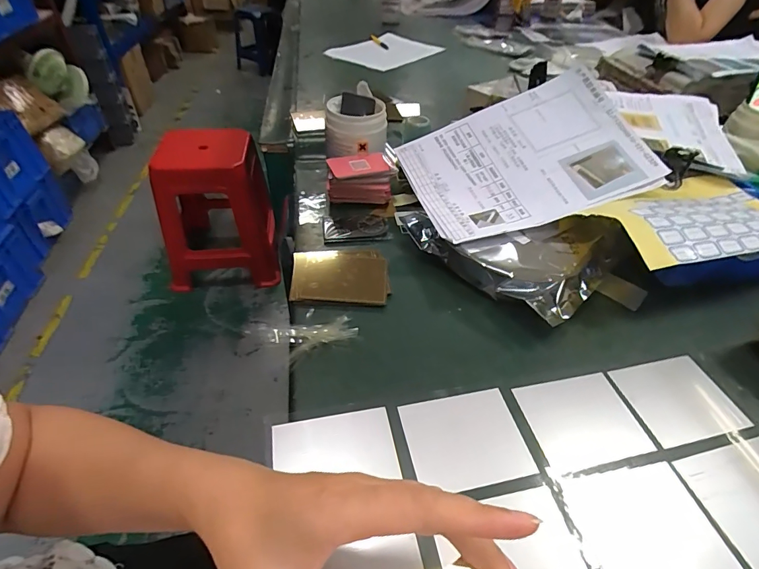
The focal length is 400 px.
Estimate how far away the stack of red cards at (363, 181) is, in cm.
58.5
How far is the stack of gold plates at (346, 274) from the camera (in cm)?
47.2
